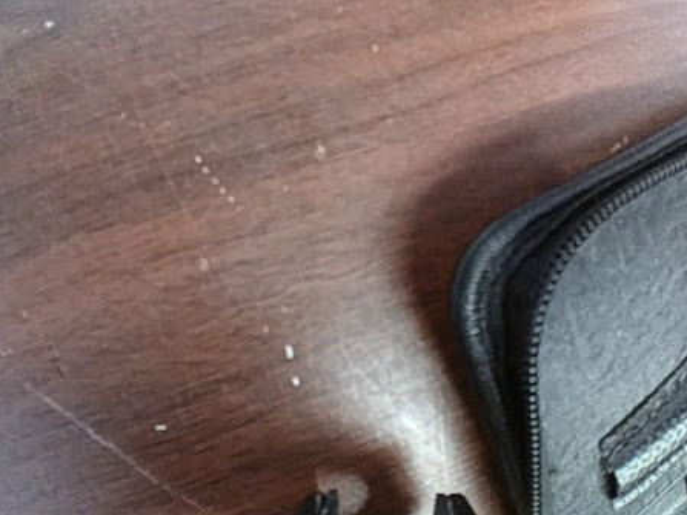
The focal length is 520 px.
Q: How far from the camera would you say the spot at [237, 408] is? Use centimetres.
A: Roughly 9.3 centimeters
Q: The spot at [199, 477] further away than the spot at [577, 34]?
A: No
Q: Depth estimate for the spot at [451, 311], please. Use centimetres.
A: Roughly 10.2 centimeters
